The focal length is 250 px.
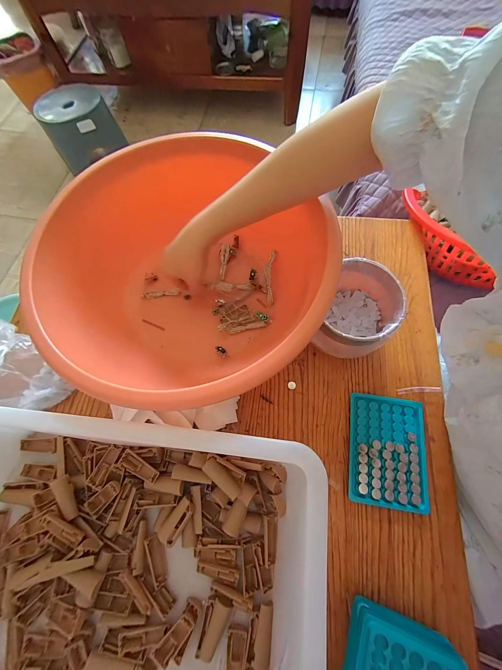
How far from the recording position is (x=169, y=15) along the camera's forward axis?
106.0 centimetres

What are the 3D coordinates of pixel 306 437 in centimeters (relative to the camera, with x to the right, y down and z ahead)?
(7.6, 14.0, 33.7)

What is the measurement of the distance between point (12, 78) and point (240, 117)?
1.058m

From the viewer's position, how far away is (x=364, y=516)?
30.9 centimetres

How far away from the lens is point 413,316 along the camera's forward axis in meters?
0.384

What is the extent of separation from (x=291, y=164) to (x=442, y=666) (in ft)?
1.617

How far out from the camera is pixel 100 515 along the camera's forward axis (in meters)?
0.297

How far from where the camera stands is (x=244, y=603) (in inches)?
10.59

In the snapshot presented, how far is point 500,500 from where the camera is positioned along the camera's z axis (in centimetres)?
25.1

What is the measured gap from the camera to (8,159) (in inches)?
49.81

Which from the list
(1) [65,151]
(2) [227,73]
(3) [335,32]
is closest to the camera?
(1) [65,151]

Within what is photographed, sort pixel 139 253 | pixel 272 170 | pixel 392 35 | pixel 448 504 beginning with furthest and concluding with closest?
pixel 392 35
pixel 139 253
pixel 448 504
pixel 272 170

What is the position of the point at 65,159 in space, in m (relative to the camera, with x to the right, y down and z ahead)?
(-0.798, -0.757, 1.067)

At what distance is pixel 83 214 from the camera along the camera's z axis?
327 millimetres

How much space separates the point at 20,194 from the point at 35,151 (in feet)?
1.034

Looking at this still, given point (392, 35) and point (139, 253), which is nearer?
point (139, 253)

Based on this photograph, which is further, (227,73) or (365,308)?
(227,73)

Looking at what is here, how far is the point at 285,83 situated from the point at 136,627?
1767 mm

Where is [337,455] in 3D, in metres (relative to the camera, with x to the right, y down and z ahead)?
(0.114, 0.161, 0.329)

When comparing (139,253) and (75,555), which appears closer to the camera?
(75,555)

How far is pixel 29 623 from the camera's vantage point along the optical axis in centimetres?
27.0

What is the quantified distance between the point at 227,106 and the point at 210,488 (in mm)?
1769

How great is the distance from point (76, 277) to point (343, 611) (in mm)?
512
